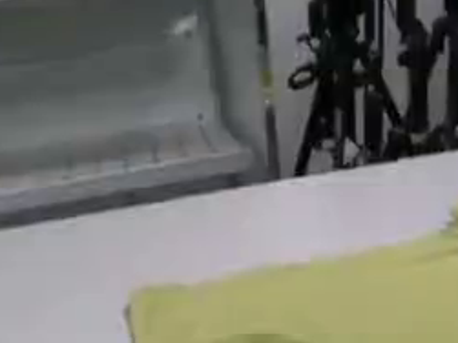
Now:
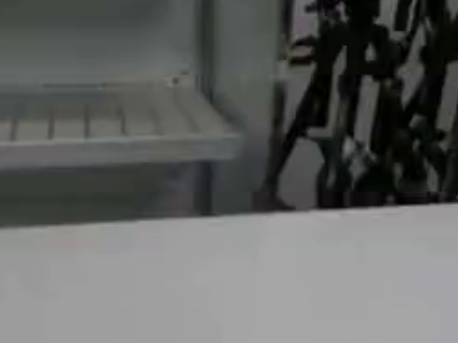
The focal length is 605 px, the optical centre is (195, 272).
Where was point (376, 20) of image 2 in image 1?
[358, 39]
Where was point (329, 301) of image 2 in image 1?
[271, 226]
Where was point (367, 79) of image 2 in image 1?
[358, 89]
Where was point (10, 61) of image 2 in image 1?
[63, 122]
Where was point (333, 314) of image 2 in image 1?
[271, 232]
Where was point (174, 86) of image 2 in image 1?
[200, 123]
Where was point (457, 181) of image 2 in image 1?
hidden
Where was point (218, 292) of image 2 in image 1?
[197, 231]
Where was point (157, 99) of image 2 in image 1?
[185, 134]
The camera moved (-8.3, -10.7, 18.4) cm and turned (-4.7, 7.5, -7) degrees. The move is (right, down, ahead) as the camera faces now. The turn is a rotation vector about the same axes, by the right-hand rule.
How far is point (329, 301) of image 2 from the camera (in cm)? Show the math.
Same point in image 1: (271, 226)
Lens distortion: small
Without the rotation = (271, 226) rotated by (4.7, -7.5, 7) degrees = (200, 181)
Shift in x = 200 − 329 = -129 px
Pixels from centre = 200 − 195 = 5 px
Depth = (focal length × move right − pixels from centre × move ahead) ÷ shift = (605 × (-8.3) − 5 × 18.4) ÷ (-129) = (-5021.5 − 92) ÷ (-129) = -5113.5 ÷ (-129) = 39.6 cm
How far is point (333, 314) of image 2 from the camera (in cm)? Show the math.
Same point in image 1: (271, 232)
Lens distortion: small
Without the rotation = (271, 232) rotated by (4.7, -7.5, 7) degrees = (199, 187)
Shift in x = 199 − 333 = -134 px
Pixels from centre = 199 − 195 = 4 px
Depth = (focal length × move right − pixels from centre × move ahead) ÷ shift = (605 × (-8.3) − 4 × 18.4) ÷ (-134) = (-5021.5 − 73.6) ÷ (-134) = -5095.1 ÷ (-134) = 38.0 cm
